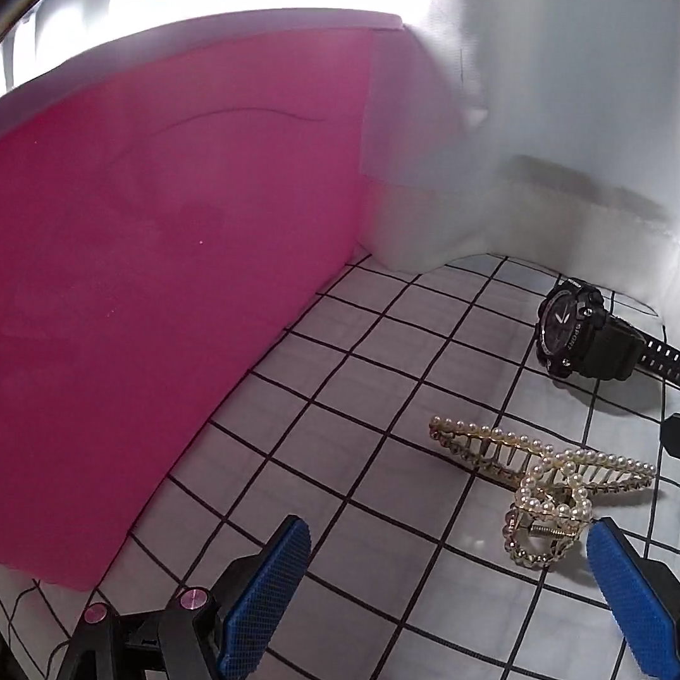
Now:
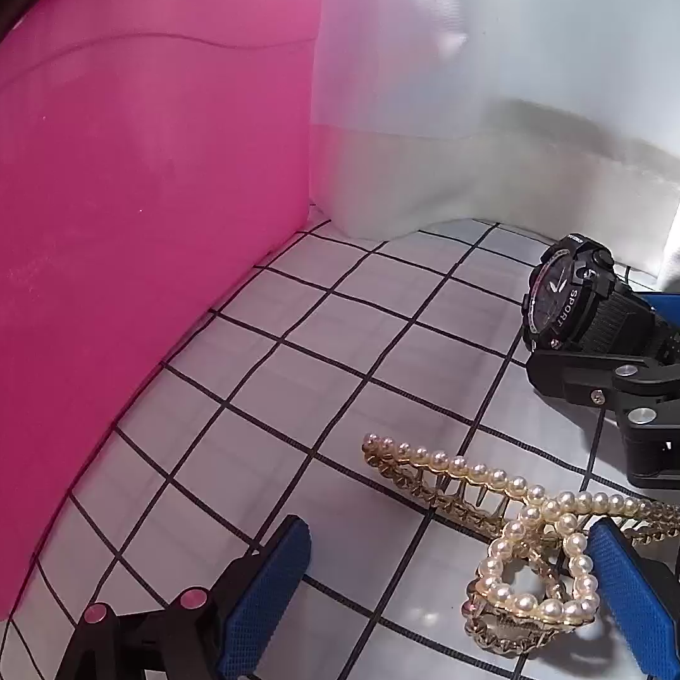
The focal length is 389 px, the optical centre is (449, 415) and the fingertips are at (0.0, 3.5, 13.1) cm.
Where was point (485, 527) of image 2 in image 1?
[513, 479]
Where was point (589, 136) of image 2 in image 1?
[582, 188]
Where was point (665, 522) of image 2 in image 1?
[640, 476]
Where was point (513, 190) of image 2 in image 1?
[520, 231]
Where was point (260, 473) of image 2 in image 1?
[347, 449]
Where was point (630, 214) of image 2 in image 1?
[614, 247]
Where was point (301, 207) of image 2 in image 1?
[349, 245]
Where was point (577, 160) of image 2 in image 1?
[571, 206]
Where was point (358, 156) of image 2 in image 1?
[398, 205]
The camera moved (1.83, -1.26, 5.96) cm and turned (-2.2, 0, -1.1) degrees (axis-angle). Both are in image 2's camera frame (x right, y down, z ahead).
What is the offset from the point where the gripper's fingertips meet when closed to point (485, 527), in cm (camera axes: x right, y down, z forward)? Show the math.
Match in image 1: (513, 479)
Lens distortion: small
Corrected for the turn = (513, 479) rotated by (2.2, 0, 1.1) degrees = (512, 465)
Disparity in y = 465 − 527 = -62 px
Pixels from centre = 465 − 415 = 50 px
Depth = (focal length × move down − pixels from centre × move ahead) / disparity = (389 × (-1.26) − 50 × 5.96) / (-62) = (-490.14 − 298) / (-62) = -788.14 / (-62) = 12.7 cm
Right of the camera = (x − centre x) × depth / focal length = (485 − 449) × 12.7 / 389 = 1.2 cm
Down from the camera = (y − centre y) × depth / focal length = (527 − 415) × 12.7 / 389 = 3.7 cm
From the fingertips = (right, down, depth) − fingertips = (1.2, 3.7, 12.7) − (0.0, 3.5, 13.1) = (1.2, 0.2, -0.4) cm
Between the fingers? yes
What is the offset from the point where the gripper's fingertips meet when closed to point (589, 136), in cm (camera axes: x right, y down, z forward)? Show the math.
Match in image 1: (582, 188)
Lens distortion: too large to triangulate
Depth ≈ 18.0 cm
Right of the camera ≈ 8.6 cm
Down from the camera ≈ -17.0 cm
From the fingertips = (right, down, depth) − fingertips = (8.6, -17.0, 18.0) − (0.0, 3.5, 13.1) = (8.6, -20.5, 4.9) cm
Between the fingers? no
